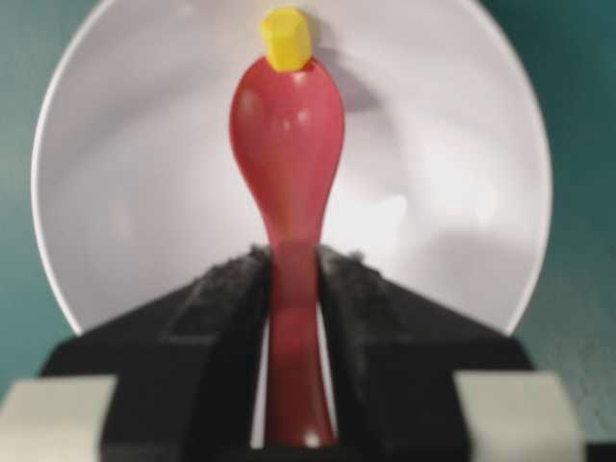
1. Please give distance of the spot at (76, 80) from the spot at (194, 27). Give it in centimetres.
Best guess: 4.0 cm.
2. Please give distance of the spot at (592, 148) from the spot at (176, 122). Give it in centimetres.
Best guess: 15.2 cm.
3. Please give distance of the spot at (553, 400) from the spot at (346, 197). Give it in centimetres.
Best guess: 16.2 cm.
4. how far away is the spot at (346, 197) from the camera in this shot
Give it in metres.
About 0.233 m from the camera.
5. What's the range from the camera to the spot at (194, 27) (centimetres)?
It's 19.9 cm away.
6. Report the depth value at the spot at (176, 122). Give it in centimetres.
Looks like 22.4 cm.
